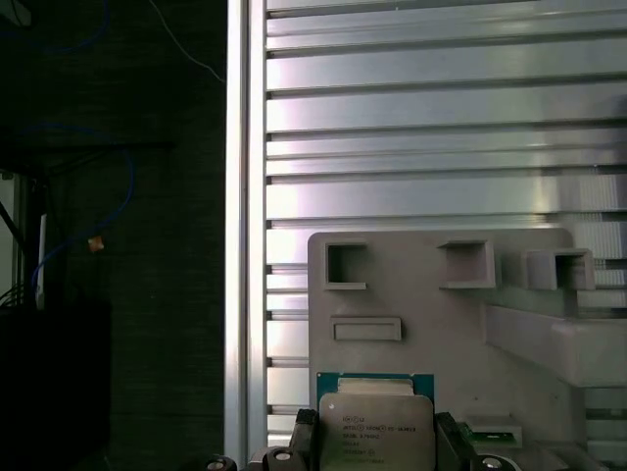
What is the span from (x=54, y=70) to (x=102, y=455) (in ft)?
4.43

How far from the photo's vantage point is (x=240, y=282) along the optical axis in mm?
340

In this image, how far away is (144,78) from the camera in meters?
1.35

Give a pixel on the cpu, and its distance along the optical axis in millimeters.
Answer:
(374, 436), 148 millimeters

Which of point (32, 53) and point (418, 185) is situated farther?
point (32, 53)

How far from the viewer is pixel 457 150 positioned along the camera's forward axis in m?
0.34

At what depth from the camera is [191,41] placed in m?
1.35

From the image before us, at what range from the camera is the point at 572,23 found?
35.0 cm

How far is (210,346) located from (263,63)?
1.07 m

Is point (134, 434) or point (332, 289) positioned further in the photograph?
point (134, 434)

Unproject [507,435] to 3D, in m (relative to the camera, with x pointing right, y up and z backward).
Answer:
(0.155, -0.154, -0.306)

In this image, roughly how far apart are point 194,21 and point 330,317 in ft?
4.59

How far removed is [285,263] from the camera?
0.36 metres

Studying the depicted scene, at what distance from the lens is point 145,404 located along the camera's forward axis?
1273 millimetres

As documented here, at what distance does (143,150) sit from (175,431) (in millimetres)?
945

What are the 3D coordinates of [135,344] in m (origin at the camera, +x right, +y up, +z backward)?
(-0.591, -0.345, -1.286)

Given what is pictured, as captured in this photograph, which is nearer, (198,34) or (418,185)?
(418,185)

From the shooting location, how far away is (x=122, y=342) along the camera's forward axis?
4.225ft
